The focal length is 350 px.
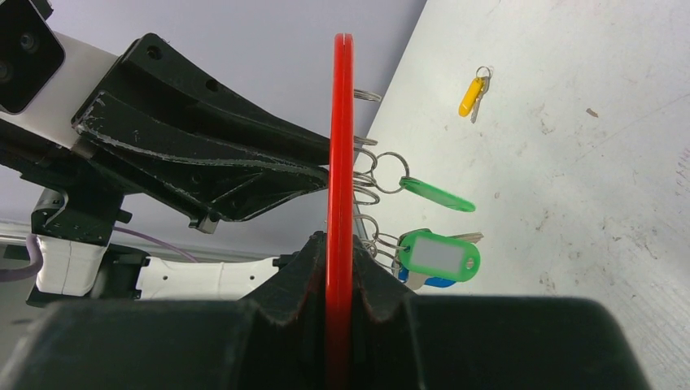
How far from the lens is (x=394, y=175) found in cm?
56.9

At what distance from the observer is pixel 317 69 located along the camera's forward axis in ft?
2.083

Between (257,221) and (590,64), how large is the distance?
27.55 inches

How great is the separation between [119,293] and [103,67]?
0.400 meters

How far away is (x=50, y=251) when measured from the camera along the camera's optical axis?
1.183 feet

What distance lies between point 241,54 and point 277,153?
0.473m

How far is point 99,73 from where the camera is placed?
18.3 cm

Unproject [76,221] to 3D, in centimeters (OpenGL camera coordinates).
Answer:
(-21.3, -2.2, -28.0)

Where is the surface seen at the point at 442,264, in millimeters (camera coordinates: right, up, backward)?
(51, -36, -180)

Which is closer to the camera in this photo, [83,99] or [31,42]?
[31,42]

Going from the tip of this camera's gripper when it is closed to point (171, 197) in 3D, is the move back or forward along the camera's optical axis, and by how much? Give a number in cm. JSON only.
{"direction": "forward", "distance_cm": 5.9}

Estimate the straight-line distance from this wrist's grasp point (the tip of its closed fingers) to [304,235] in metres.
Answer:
0.744

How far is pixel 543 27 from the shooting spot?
335 mm

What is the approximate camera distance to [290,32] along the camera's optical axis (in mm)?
588

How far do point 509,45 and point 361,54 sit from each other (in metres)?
0.307

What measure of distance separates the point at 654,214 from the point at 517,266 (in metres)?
0.113

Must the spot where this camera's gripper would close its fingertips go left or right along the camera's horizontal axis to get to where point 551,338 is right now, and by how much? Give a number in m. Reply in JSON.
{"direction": "right", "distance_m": 0.021}

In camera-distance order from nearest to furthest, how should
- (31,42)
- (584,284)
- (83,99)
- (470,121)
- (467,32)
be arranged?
1. (31,42)
2. (83,99)
3. (584,284)
4. (470,121)
5. (467,32)

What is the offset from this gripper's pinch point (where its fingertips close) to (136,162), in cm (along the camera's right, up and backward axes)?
(-10.4, 3.5, -3.3)

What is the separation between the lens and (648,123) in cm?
23.7

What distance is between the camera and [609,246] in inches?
9.65

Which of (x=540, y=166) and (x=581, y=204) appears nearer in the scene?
(x=581, y=204)

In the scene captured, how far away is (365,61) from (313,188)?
51.1 centimetres

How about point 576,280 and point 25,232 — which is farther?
point 25,232

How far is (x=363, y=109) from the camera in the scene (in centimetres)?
69.2

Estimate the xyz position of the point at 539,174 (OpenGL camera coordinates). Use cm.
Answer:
(17.5, 1.8, -31.0)

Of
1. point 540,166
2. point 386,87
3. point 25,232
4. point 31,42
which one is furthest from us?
point 25,232
